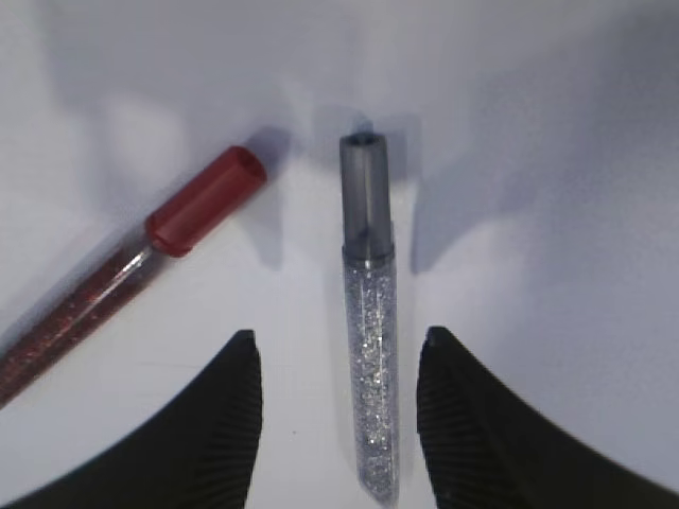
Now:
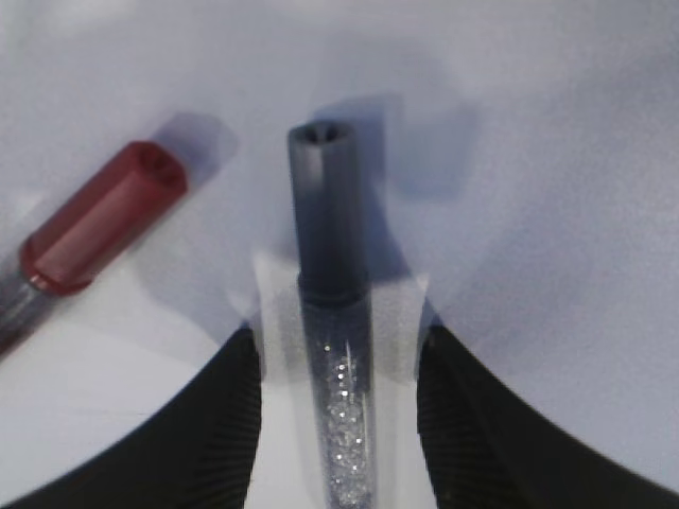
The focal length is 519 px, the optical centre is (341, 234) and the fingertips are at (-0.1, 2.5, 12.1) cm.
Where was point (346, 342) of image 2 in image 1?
[377, 296]
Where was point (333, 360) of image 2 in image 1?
[367, 311]
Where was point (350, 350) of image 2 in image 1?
[380, 303]
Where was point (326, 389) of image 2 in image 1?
[360, 337]
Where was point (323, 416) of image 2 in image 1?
[357, 360]
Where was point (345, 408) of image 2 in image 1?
[375, 353]
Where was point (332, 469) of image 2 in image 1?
[363, 410]
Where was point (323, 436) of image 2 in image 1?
[356, 379]
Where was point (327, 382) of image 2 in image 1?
[361, 330]
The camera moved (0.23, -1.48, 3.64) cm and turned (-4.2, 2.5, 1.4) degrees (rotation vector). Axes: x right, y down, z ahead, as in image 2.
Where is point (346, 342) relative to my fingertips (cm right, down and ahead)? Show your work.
Same point in image 1: (377, 296)
Lens distortion: small
Without the rotation = (377, 296) rotated by (4.2, -2.5, -1.4) degrees = (355, 257)
Parallax in y = 257 - 342 = -85 px
Pixels from centre = 257 - 234 = 23 px
Depth = (focal length × move down - pixels from centre × move ahead) / parallax = (519 × (-1.48) - 23 × 3.64) / (-85) = (-768.12 - 83.72) / (-85) = -851.84 / (-85) = 10.0 cm
Right of the camera = (x - centre x) × depth / focal length = (346 - 341) × 10.0 / 519 = 0.1 cm
Down from the camera = (y - centre y) × depth / focal length = (342 - 234) × 10.0 / 519 = 2.1 cm
From the fingertips = (right, down, depth) - fingertips = (0.1, 2.1, 10.0) - (-0.1, 2.5, 12.1) = (0.2, -0.4, -2.1) cm
Between the fingers? maybe
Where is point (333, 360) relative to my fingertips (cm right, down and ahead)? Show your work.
Same point in image 1: (367, 311)
Lens distortion: small
Without the rotation = (367, 311) rotated by (4.2, -2.5, -1.4) degrees = (346, 272)
Parallax in y = 272 - 360 = -88 px
Pixels from centre = 272 - 234 = 38 px
Depth = (focal length × move down - pixels from centre × move ahead) / parallax = (519 × (-1.48) - 38 × 3.64) / (-88) = (-768.12 - 138.32) / (-88) = -906.44 / (-88) = 10.3 cm
Right of the camera = (x - centre x) × depth / focal length = (333 - 341) × 10.3 / 519 = -0.2 cm
Down from the camera = (y - centre y) × depth / focal length = (360 - 234) × 10.3 / 519 = 2.5 cm
From the fingertips = (right, down, depth) - fingertips = (-0.2, 2.5, 10.3) - (-0.1, 2.5, 12.1) = (-0.1, 0.0, -1.8) cm
Between the fingers? yes
